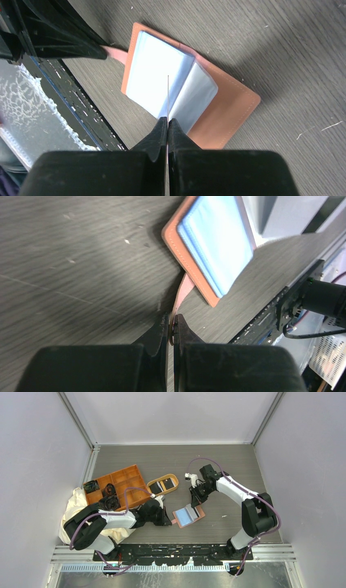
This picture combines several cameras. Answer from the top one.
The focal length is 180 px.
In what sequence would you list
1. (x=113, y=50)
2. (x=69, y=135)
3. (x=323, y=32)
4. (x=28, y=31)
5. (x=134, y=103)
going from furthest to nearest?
(x=69, y=135), (x=134, y=103), (x=113, y=50), (x=28, y=31), (x=323, y=32)

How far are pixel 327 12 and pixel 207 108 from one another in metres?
0.124

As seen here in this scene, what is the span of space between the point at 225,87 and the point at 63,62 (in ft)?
0.913

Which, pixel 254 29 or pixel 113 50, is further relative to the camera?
pixel 113 50

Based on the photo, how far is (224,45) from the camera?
0.173m

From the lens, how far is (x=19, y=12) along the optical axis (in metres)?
0.151

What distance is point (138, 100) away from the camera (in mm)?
240

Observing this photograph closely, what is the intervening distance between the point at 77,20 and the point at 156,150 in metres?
0.186

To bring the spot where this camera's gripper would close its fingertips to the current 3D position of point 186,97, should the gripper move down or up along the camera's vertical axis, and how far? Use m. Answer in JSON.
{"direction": "up", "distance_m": 0.021}

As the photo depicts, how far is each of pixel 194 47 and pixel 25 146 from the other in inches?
25.57

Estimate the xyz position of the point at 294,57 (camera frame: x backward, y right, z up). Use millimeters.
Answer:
(-149, 105, 37)

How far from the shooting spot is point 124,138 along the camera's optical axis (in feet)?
0.997

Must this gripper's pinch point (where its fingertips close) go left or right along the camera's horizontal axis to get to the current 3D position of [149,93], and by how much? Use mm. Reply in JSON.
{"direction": "left", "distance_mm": 24}

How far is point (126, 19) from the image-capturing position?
21.3 centimetres

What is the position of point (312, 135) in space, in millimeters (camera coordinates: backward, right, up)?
(-165, 134, -34)

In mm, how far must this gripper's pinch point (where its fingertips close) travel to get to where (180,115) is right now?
63

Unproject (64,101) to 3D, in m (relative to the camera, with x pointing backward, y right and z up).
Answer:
(-0.345, -0.209, -0.002)

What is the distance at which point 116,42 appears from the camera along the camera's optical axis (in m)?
0.233

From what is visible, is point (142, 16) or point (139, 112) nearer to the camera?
point (142, 16)

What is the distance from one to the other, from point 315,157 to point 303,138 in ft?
0.074

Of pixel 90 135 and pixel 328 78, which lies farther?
pixel 90 135

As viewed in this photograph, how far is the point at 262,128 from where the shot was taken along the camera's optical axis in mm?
185

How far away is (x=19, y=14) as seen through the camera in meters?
0.152

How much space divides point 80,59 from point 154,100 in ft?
0.490

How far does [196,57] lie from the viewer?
0.616 ft

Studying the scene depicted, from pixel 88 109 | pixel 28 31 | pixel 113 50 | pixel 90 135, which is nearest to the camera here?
pixel 28 31

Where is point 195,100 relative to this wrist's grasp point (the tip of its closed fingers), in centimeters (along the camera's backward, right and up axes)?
(-4.6, 3.0, 1.7)
